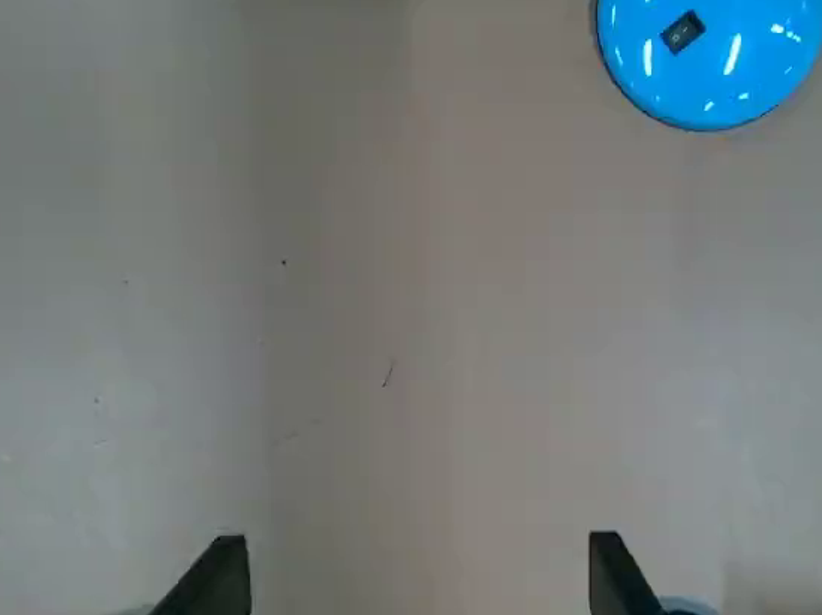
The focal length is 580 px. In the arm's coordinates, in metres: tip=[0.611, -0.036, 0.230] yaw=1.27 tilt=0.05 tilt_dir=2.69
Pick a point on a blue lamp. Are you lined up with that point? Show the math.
Blue lamp: pixel (704, 51)
Going straight down, the gripper lands at: (441, 396)
Gap right in the image ≈ 0.155 m
Gap up in the image ≈ 0.206 m
Image right, in the arm's axes = (cos(yaw), sin(yaw)) = (cos(1.27), sin(1.27)) = (0.296, 0.955)
Image up, in the arm's axes = (-sin(yaw), cos(yaw)) = (-0.955, 0.296)
Move = gap right × image right + gap up × image up = 0.155 × (0.296, 0.955) + 0.206 × (-0.955, 0.296) = (-0.151, 0.209) m
Target = tip + move = (0.611, -0.036) + (-0.151, 0.209) = (0.460, 0.173) m
Length of the move = √((-0.151)² + 0.209²) = 0.258 m
Lined up (within 0.02 m)? 0.258 ≥ 0.02, so no
